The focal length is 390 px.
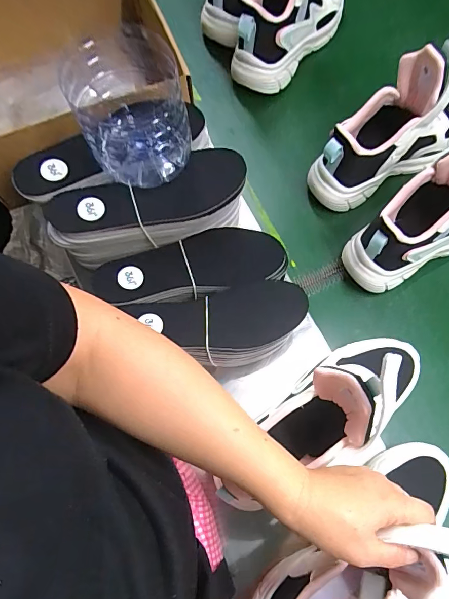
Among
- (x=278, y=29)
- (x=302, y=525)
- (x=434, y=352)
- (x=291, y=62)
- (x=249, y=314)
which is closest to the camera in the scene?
(x=302, y=525)

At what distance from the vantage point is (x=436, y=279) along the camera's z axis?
0.510 metres

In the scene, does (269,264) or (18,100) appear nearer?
(269,264)

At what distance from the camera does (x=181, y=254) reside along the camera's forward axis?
459mm

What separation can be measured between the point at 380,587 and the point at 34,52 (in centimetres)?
71.4

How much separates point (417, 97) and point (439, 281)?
219 millimetres

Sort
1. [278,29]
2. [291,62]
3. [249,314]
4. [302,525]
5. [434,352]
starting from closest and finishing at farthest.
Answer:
[302,525] → [249,314] → [434,352] → [278,29] → [291,62]

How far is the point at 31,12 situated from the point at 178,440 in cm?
56.9

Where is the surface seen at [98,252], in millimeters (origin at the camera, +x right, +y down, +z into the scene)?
(-139, -45, 475)

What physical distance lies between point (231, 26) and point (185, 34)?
23.8 cm

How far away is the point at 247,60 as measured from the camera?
1.975 feet

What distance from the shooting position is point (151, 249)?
18.73 inches

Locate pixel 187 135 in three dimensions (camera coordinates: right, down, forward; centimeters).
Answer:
(-3.4, -16.1, 44.6)

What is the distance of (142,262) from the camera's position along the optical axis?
1.505 ft

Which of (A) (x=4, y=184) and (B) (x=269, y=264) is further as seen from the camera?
(A) (x=4, y=184)

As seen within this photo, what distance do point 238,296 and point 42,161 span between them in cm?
24.5

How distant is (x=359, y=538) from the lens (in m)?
0.229

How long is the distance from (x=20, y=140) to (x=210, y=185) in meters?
0.203

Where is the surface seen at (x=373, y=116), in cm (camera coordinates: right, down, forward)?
(19.7, -22.8, 53.6)

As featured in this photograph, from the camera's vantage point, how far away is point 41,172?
0.468 meters

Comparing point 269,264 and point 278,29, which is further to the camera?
point 278,29

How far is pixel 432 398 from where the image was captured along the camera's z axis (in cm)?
44.7

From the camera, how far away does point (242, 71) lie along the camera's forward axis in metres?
0.617
